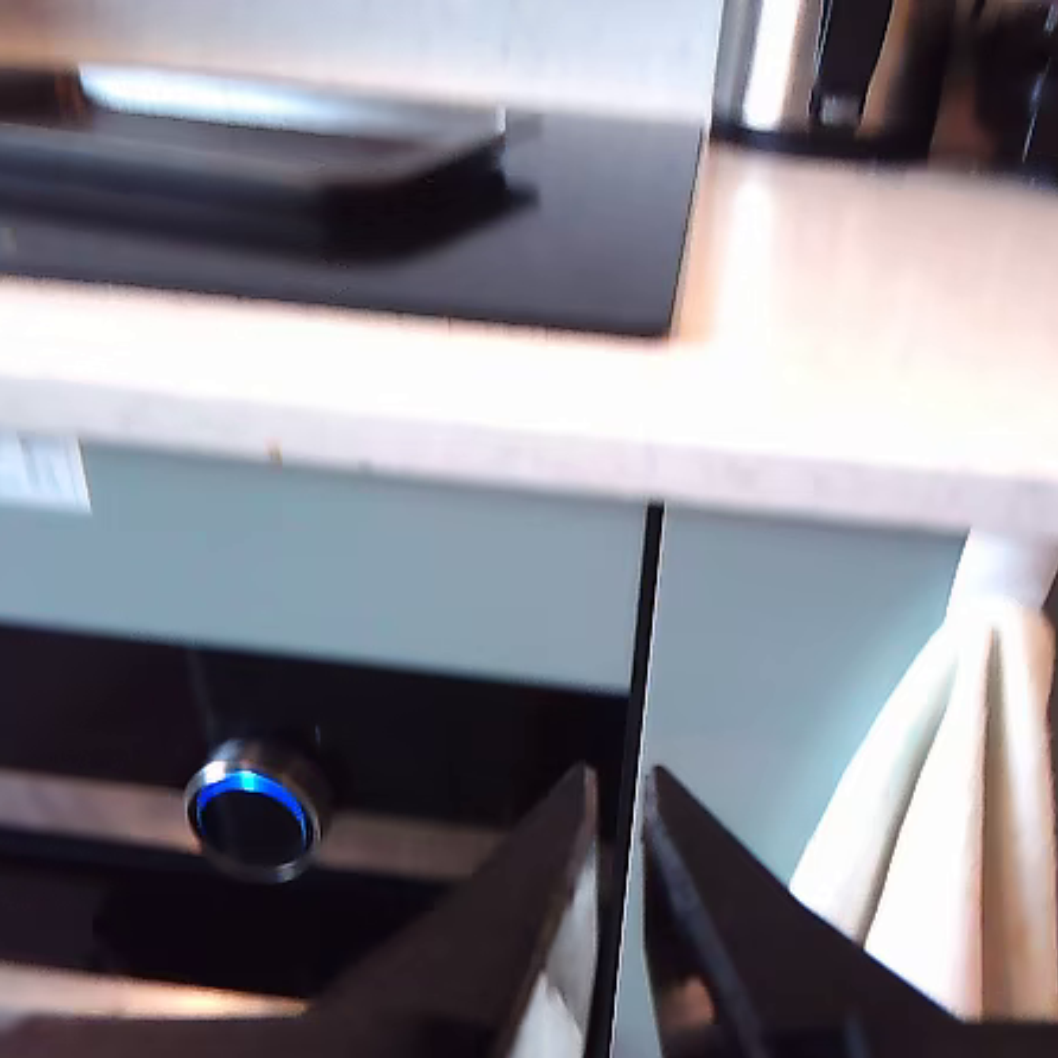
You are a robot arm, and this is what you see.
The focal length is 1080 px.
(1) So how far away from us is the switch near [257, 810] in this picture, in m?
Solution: The z-distance from the camera to the switch near [257, 810] is 0.402 metres.
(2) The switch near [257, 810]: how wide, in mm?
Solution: The real-world width of the switch near [257, 810] is close to 52 millimetres.
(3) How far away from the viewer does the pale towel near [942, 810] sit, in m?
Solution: The depth of the pale towel near [942, 810] is 0.328 metres.
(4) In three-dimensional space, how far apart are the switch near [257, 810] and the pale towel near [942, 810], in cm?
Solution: Between the switch near [257, 810] and the pale towel near [942, 810], the distance is 24.3 centimetres.
